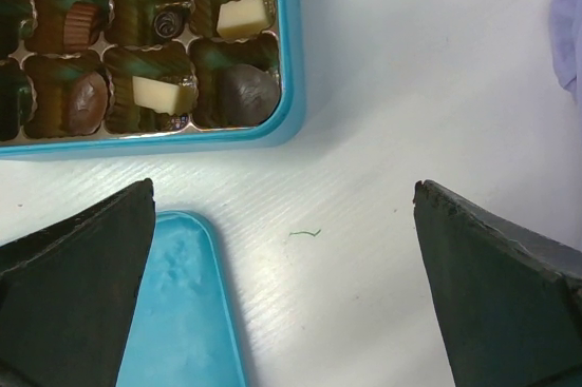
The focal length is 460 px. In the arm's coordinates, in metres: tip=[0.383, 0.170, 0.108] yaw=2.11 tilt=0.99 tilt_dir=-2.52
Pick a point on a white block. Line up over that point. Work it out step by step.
White block: at (244, 18)
Where the gripper would land: (305, 187)
Offset right in the picture: about -0.029 m
Offset up in the picture: about 0.085 m
Picture right, in the arm's axes = (cos(yaw), sin(yaw)) = (cos(2.11), sin(2.11)) = (-0.513, 0.858)
Picture up, in the arm's axes = (-sin(yaw), cos(yaw)) = (-0.858, -0.513)
Move = offset right * picture right + offset up * picture up = -0.029 * (-0.513, 0.858) + 0.085 * (-0.858, -0.513) = (-0.058, -0.068) m
Target = tip + move = (0.383, 0.170) + (-0.058, -0.068) = (0.325, 0.102) m
Distance to move = sqrt((-0.058)^2 + (-0.068)^2) = 0.089 m
Already lined up (within 0.02 m)? 0.089 >= 0.02, so no
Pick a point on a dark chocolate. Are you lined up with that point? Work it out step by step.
Dark chocolate: at (89, 94)
Where the gripper would land: (305, 187)
Offset right in the picture: about -0.112 m
Offset up in the picture: about 0.048 m
Picture right, in the arm's axes = (cos(yaw), sin(yaw)) = (cos(2.11), sin(2.11)) = (-0.513, 0.858)
Picture up, in the arm's axes = (-sin(yaw), cos(yaw)) = (-0.858, -0.513)
Move = offset right * picture right + offset up * picture up = -0.112 * (-0.513, 0.858) + 0.048 * (-0.858, -0.513) = (0.016, -0.121) m
Target = tip + move = (0.383, 0.170) + (0.016, -0.121) = (0.399, 0.049) m
Distance to move = sqrt(0.016^2 + (-0.121)^2) = 0.122 m
Lined up (within 0.02 m)? 0.122 >= 0.02, so no
